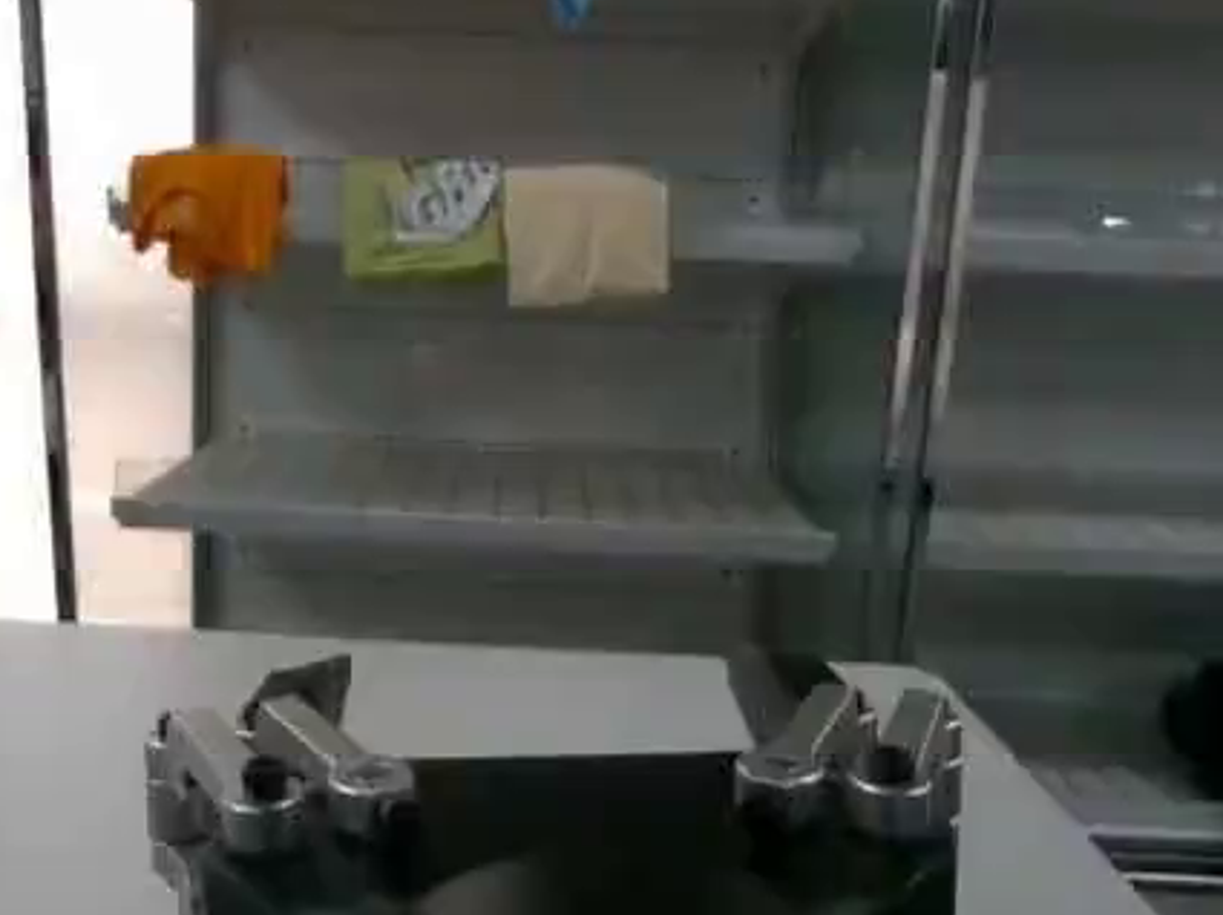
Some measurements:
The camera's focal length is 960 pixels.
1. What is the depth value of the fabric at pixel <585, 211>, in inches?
43.5
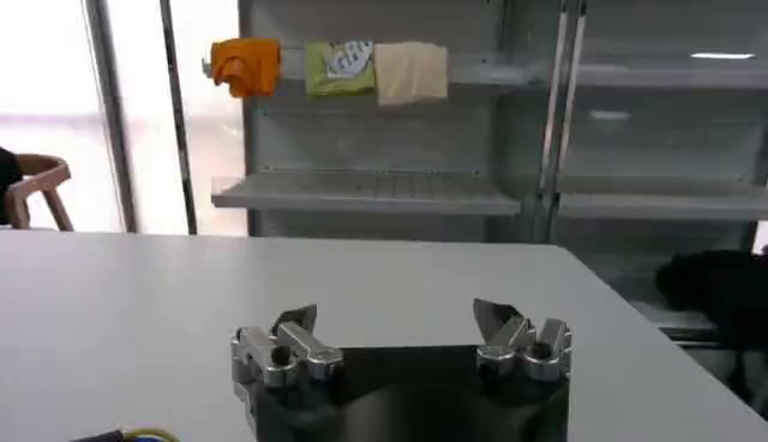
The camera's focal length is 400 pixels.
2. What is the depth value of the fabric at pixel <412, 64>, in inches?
41.3
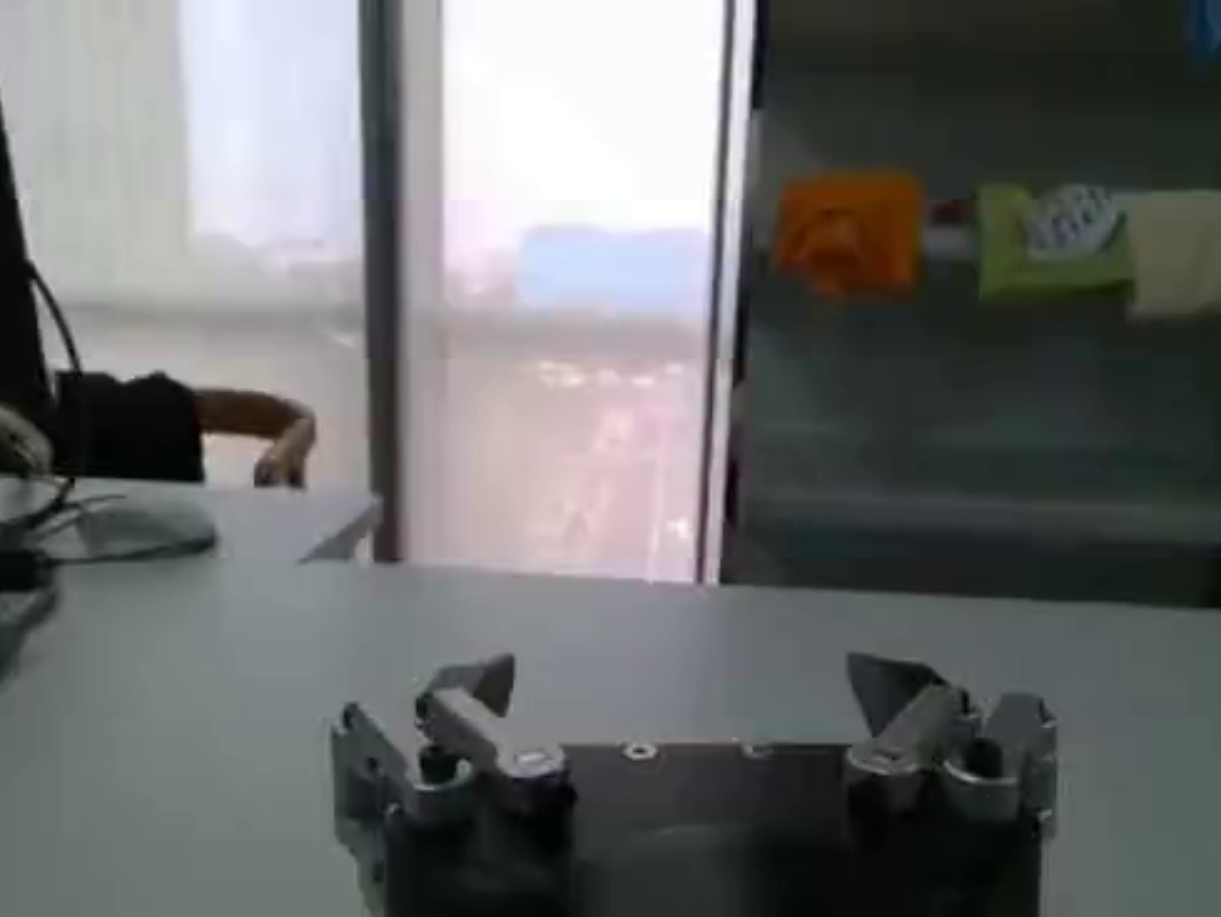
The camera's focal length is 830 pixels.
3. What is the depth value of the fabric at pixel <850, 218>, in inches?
40.9
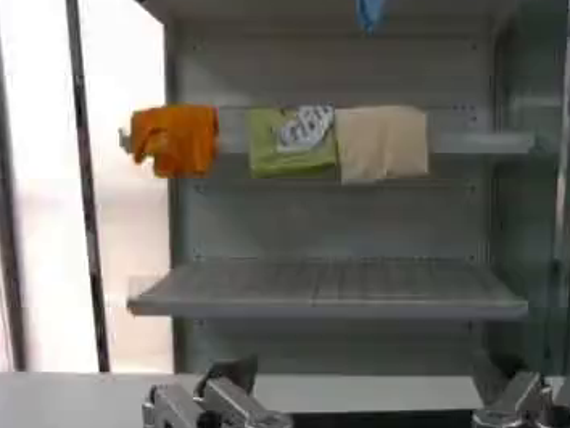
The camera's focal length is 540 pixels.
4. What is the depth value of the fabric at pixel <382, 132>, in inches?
44.4
